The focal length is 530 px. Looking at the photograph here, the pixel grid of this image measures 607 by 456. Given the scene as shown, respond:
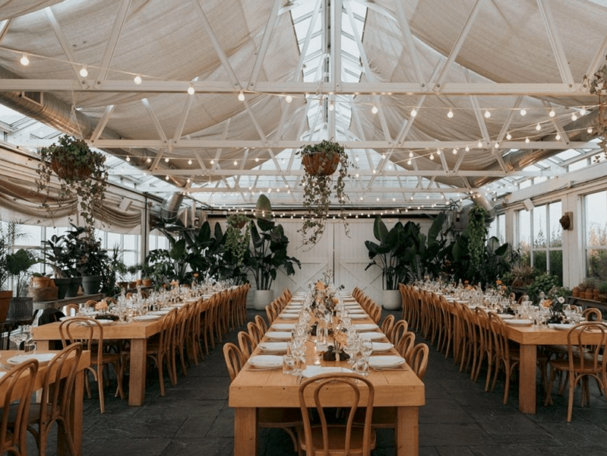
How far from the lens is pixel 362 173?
1117cm

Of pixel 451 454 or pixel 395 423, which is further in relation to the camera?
pixel 451 454

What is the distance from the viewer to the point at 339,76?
5.90m

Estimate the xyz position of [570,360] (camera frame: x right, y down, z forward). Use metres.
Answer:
(2.59, 1.28, 5.10)

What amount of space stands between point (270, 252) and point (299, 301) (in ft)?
24.2

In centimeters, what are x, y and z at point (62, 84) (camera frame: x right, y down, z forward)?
(-239, -142, 539)

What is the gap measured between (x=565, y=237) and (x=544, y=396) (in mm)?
5808

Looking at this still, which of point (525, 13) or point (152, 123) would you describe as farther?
point (152, 123)

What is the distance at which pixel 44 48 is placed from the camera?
520cm

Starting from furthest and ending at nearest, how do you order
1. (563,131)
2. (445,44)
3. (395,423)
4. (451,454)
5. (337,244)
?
(337,244) → (563,131) → (445,44) → (451,454) → (395,423)

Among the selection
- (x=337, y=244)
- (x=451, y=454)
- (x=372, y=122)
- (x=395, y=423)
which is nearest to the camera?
(x=395, y=423)

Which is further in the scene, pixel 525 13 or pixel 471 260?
pixel 471 260

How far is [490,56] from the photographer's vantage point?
6.25 metres

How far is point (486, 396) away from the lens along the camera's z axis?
5.96 m

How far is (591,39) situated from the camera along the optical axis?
5172 mm

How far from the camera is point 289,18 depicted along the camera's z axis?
7.83 metres

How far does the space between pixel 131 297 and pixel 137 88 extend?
3.01 m

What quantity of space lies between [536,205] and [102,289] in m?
9.71

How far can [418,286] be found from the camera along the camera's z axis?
38.9ft

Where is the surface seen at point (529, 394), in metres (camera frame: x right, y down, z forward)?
(2.26, 1.66, 5.27)

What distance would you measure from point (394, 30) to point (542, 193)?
20.3ft

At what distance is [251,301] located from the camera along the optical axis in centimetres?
1641

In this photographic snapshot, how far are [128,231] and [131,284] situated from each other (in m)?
1.65
